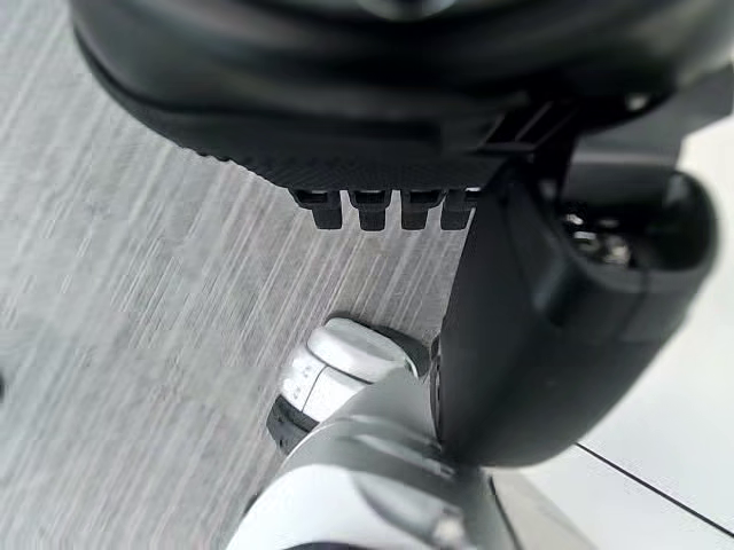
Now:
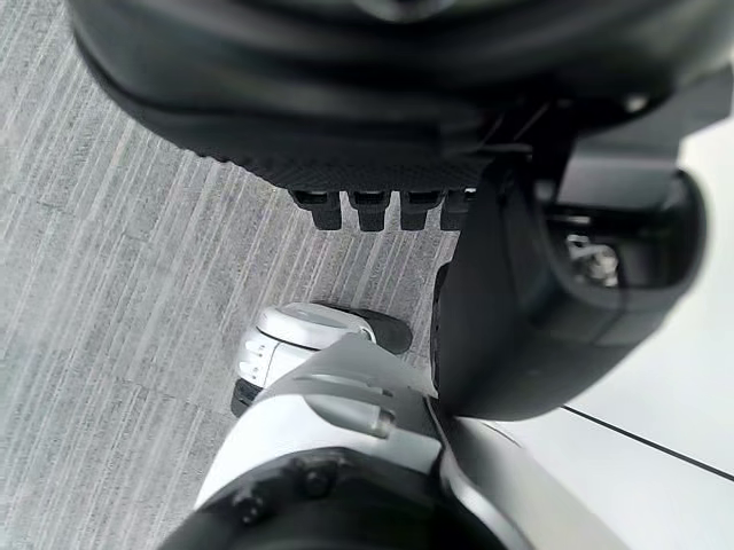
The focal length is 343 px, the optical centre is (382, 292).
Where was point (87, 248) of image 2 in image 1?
[124, 249]
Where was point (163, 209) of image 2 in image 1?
[197, 217]
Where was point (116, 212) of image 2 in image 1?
[154, 217]
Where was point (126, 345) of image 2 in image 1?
[152, 344]
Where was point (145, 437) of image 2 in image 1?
[160, 435]
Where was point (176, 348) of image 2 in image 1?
[197, 351]
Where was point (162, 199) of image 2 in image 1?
[196, 208]
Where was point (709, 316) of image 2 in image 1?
out of view
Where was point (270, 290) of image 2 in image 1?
[292, 301]
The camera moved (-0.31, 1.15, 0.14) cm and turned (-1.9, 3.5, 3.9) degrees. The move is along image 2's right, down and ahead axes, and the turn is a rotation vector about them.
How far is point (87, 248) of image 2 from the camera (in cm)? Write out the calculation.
Same point in image 1: (124, 249)
Lens distortion: small
With the camera's turn undone = (124, 249) rotated by (1.9, -3.5, -3.9) degrees = (86, 254)
Parallax in y = 254 - 248 = 6 px, too small to triangulate
Estimated depth ≈ 57.7 cm
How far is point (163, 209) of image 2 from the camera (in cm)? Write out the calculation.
Same point in image 1: (197, 217)
Lens distortion: small
With the camera's turn undone = (197, 217) rotated by (1.9, -3.5, -3.9) degrees = (162, 216)
Parallax in y = 216 - 209 = 7 px, too small to triangulate
Estimated depth ≈ 58.9 cm
